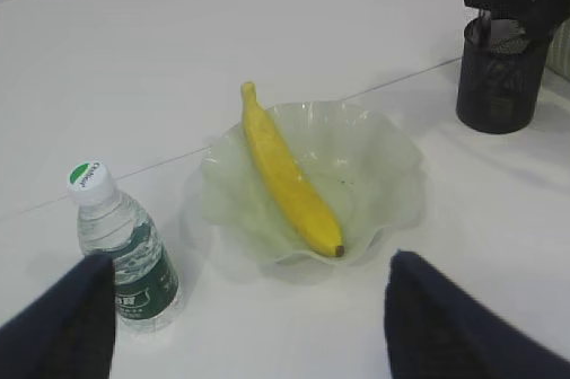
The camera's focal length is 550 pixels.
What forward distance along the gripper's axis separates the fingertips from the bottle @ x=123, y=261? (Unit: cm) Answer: ~26.3cm
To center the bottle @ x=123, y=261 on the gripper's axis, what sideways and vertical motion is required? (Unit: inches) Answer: Left by 3.6in; down by 6.3in
